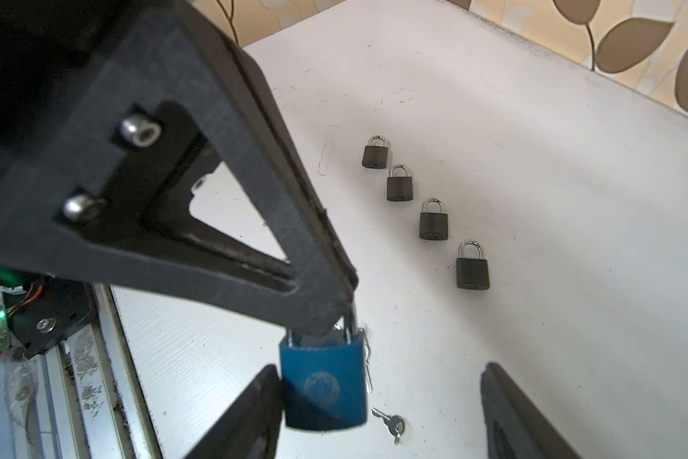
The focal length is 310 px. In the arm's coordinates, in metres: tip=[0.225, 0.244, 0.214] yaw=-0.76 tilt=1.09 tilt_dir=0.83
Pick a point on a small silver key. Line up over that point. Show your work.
Small silver key: pixel (394, 421)
Where the gripper would land: (379, 381)
Offset right in the image ≈ 0.007 m
Offset up in the image ≈ -0.002 m
Image right, in the arm's axes = (cos(yaw), sin(yaw)) = (cos(-0.76), sin(-0.76)) = (0.725, -0.689)
Image up, in the arm's axes = (-sin(yaw), cos(yaw)) = (0.689, 0.725)
Move = offset right * image right + offset up * image up = 0.007 * (0.725, -0.689) + (-0.002) * (0.689, 0.725) = (0.004, -0.006) m
Target = tip + move = (0.225, 0.244) + (0.004, -0.006) = (0.229, 0.238) m
Length of the move = sqrt(0.004^2 + (-0.006)^2) = 0.007 m
Lined up to begin with (within 0.02 m)? 0.007 < 0.02, so yes
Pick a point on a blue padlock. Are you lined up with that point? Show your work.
Blue padlock: pixel (323, 362)
Where the gripper would land: (379, 381)
Offset right in the image ≈ -0.016 m
Offset up in the image ≈ 0.002 m
Image right, in the arm's axes = (cos(yaw), sin(yaw)) = (cos(-0.76), sin(-0.76)) = (0.725, -0.689)
Image up, in the arm's axes = (-sin(yaw), cos(yaw)) = (0.689, 0.725)
Move = offset right * image right + offset up * image up = -0.016 * (0.725, -0.689) + 0.002 * (0.689, 0.725) = (-0.010, 0.012) m
Target = tip + move = (0.225, 0.244) + (-0.010, 0.012) = (0.215, 0.256) m
Length of the move = sqrt((-0.010)^2 + 0.012^2) = 0.016 m
Lined up (within 0.02 m)? 0.016 < 0.02, so yes
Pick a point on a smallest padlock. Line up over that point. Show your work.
Smallest padlock: pixel (400, 187)
Where the gripper would land: (379, 381)
Offset right in the image ≈ 0.021 m
Offset up in the image ≈ 0.224 m
Image right, in the arm's axes = (cos(yaw), sin(yaw)) = (cos(-0.76), sin(-0.76)) = (0.725, -0.689)
Image up, in the arm's axes = (-sin(yaw), cos(yaw)) = (0.689, 0.725)
Move = offset right * image right + offset up * image up = 0.021 * (0.725, -0.689) + 0.224 * (0.689, 0.725) = (0.170, 0.148) m
Target = tip + move = (0.225, 0.244) + (0.170, 0.148) = (0.395, 0.392) m
Length of the move = sqrt(0.170^2 + 0.148^2) = 0.225 m
Lined up to begin with (within 0.02 m)? 0.225 >= 0.02, so no
